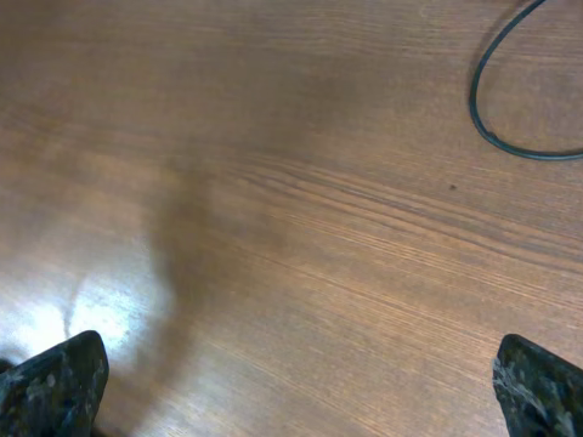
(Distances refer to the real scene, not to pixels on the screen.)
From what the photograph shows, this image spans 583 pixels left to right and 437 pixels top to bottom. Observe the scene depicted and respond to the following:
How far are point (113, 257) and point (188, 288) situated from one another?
12.4 centimetres

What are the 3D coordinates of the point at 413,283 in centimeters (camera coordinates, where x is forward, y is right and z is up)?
(34.8, 10.9, -5.8)

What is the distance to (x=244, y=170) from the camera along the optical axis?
445 millimetres

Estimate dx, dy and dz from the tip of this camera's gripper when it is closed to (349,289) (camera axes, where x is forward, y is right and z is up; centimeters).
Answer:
(27.6, 5.2, -3.2)

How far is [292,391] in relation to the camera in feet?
1.223

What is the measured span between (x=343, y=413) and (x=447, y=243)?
17.8cm

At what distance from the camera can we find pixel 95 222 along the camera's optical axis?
0.522 meters

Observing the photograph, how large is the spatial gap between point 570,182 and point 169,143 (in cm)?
42.9

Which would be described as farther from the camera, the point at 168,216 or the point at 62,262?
the point at 62,262

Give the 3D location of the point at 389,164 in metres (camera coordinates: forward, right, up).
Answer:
(0.379, 0.095, 0.052)

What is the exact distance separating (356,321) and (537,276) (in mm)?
155

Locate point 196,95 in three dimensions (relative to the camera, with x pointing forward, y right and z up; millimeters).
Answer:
(499, -120, 155)

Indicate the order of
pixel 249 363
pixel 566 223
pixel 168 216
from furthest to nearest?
pixel 168 216, pixel 249 363, pixel 566 223

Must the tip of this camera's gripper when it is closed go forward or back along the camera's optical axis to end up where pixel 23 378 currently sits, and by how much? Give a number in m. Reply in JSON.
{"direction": "back", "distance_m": 0.023}

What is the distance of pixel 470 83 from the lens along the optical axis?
364 millimetres

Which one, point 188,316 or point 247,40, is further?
point 247,40

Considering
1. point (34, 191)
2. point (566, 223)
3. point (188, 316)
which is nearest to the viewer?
point (566, 223)

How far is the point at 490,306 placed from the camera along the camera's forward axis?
32.0 centimetres

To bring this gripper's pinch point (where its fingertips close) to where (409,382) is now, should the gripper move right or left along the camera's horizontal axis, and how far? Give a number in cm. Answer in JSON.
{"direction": "right", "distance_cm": 9.9}

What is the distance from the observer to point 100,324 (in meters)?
0.484

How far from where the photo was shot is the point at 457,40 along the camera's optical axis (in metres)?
0.377

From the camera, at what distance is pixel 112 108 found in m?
0.557

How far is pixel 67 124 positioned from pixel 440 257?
21.77 inches

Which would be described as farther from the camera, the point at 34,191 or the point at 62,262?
the point at 34,191

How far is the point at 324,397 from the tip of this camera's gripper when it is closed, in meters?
0.296

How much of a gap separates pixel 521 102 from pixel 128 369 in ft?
1.612

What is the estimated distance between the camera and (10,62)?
68.8 cm
